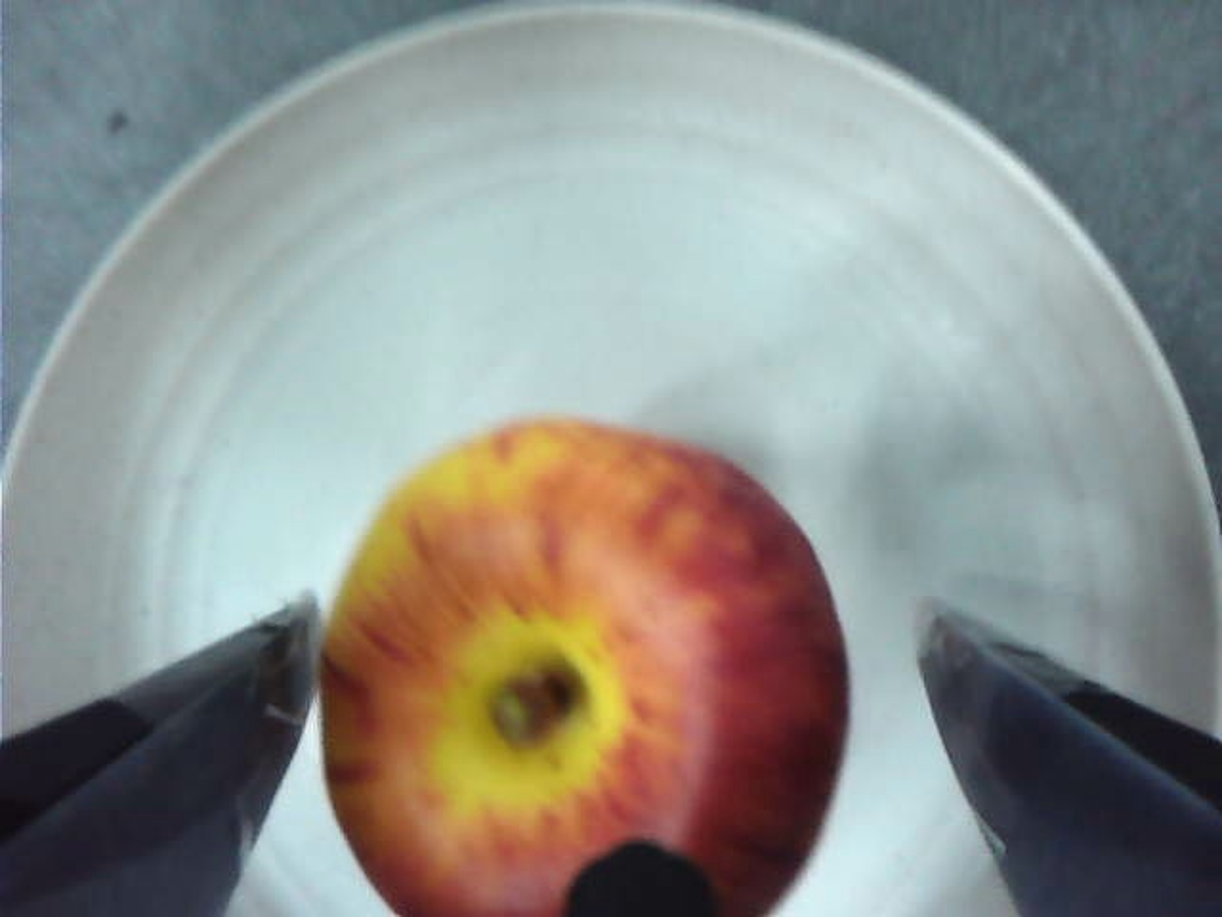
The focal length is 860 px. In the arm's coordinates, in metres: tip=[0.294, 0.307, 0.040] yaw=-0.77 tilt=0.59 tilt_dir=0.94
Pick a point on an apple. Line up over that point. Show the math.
Apple: at (583, 661)
Going straight down, the gripper lands at: (625, 622)
Error right in the image ≈ -0.002 m
Error up in the image ≈ -0.006 m
Image right, in the arm's axes = (cos(yaw), sin(yaw)) = (cos(-0.77), sin(-0.77)) = (0.718, -0.696)
Image up, in the arm's axes = (-sin(yaw), cos(yaw)) = (0.696, 0.718)
Move = error right * image right + error up * image up = -0.002 * (0.718, -0.696) + (-0.006) * (0.696, 0.718) = (-0.006, -0.003) m
Goal = tip + move = (0.294, 0.307) + (-0.006, -0.003) = (0.288, 0.304) m
Length of the move = sqrt((-0.006)^2 + (-0.003)^2) = 0.007 m
Already lined up (within 0.02 m)? 0.007 < 0.02, so yes
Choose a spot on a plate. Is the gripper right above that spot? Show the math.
Plate: at (669, 249)
Going straight down, the gripper lands at: (625, 622)
Error right in the image ≈ 0.006 m
Error up in the image ≈ 0.073 m
Image right, in the arm's axes = (cos(yaw), sin(yaw)) = (cos(-0.77), sin(-0.77)) = (0.718, -0.696)
Image up, in the arm's axes = (-sin(yaw), cos(yaw)) = (0.696, 0.718)
Move = error right * image right + error up * image up = 0.006 * (0.718, -0.696) + 0.073 * (0.696, 0.718) = (0.055, 0.048) m
Goal = tip + move = (0.294, 0.307) + (0.055, 0.048) = (0.349, 0.355) m
Length of the move = sqrt(0.055^2 + 0.048^2) = 0.073 m
Lined up (within 0.02 m)? 0.073 >= 0.02, so no
